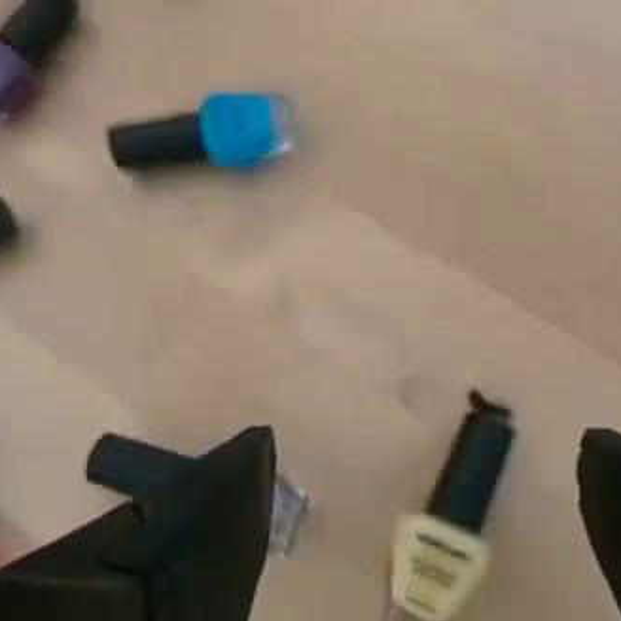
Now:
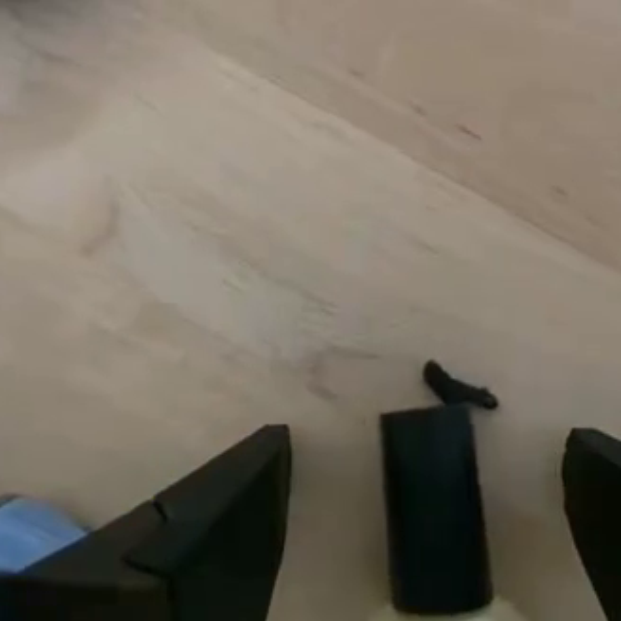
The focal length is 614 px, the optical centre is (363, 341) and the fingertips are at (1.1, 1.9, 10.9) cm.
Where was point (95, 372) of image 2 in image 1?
[274, 384]
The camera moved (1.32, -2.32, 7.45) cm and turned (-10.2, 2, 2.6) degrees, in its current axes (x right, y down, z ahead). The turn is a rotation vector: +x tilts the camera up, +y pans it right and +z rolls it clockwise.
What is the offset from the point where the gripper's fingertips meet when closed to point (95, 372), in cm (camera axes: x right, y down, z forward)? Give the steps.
Match in image 1: (274, 384)
Lens distortion: small
With the camera's turn undone = (274, 384) rotated by (10.2, -2, -2.6) degrees = (251, 279)
Disparity in x = 251 - 95 = 156 px
Pixels from centre = 251 - 363 = -112 px
Depth = (focal length * move right - pixels from centre * move ahead) / disparity = (614 * 1.32 - (-112) * 7.45) / 156 = (810.48 - (-834.4)) / 156 = 1644.88 / 156 = 10.5 cm
Right of the camera = (x - centre x) * depth / focal length = (95 - 363) * 10.5 / 614 = -4.6 cm
Down from the camera = (y - centre y) * depth / focal length = (372 - 341) * 10.5 / 614 = 0.5 cm
From the fingertips = (right, down, depth) - fingertips = (-4.6, 0.5, 10.5) - (1.1, 1.9, 10.9) = (-5.7, -1.4, -0.4) cm
Between the fingers? no
